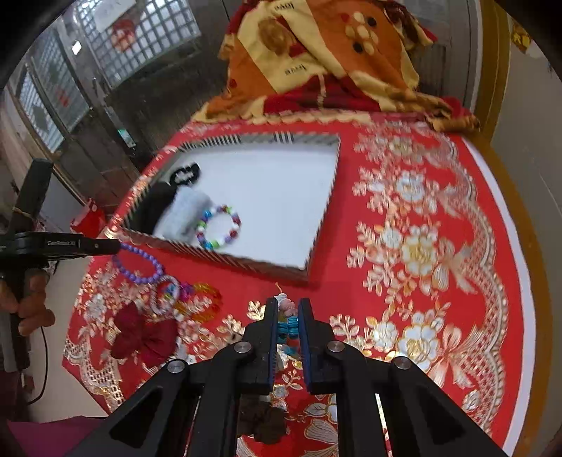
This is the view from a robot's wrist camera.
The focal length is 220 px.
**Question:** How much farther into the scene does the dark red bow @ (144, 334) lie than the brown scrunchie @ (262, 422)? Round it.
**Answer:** 6 cm

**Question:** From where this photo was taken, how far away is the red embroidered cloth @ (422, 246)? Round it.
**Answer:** 22 cm

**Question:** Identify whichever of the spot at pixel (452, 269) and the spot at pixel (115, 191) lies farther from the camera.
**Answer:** the spot at pixel (115, 191)

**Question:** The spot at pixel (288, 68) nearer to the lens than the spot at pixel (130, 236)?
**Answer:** no

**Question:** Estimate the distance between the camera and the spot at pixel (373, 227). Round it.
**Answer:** 25 cm

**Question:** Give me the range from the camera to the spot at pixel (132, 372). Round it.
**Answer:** 20 cm

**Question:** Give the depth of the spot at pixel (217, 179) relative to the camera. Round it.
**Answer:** 35 cm

